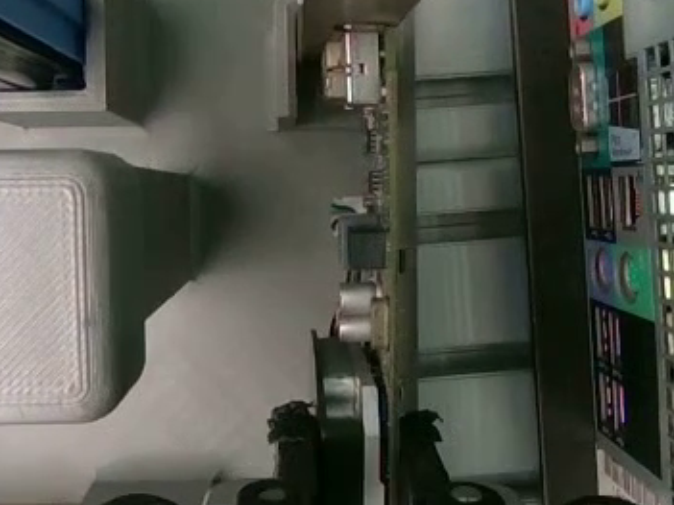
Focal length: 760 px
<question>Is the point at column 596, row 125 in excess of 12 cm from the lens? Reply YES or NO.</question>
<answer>YES</answer>
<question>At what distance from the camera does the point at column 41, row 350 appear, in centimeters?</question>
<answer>7.6 cm</answer>
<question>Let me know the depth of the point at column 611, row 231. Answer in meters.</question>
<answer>0.192 m</answer>
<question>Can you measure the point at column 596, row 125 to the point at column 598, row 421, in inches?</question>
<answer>3.2 in</answer>
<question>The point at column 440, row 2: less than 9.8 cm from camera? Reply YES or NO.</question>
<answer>NO</answer>
